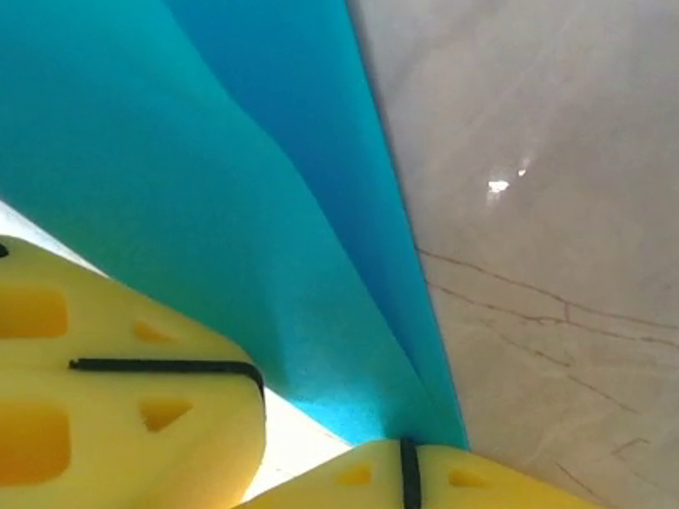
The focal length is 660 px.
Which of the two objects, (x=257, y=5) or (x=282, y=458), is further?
(x=282, y=458)

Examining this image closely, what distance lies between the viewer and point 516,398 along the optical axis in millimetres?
76

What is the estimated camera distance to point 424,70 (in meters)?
0.061

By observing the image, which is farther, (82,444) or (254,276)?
(254,276)

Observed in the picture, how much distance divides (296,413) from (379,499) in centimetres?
3.4

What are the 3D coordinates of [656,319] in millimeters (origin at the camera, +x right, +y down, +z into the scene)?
(30, 6, 59)

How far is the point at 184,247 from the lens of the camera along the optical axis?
8.8 cm

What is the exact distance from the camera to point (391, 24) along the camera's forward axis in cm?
6.0

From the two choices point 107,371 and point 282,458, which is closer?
point 107,371

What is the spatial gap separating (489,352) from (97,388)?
0.043 meters

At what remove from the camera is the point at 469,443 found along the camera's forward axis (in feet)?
0.278

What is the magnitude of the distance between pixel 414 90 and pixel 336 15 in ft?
0.034

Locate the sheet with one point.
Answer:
(130, 79)

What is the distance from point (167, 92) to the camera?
7.9 cm

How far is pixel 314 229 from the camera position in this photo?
0.077m

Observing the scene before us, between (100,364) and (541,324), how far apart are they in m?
0.048

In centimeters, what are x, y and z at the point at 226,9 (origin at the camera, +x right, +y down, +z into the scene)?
(-1.2, -2.5, 6.8)

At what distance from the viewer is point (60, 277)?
0.085m
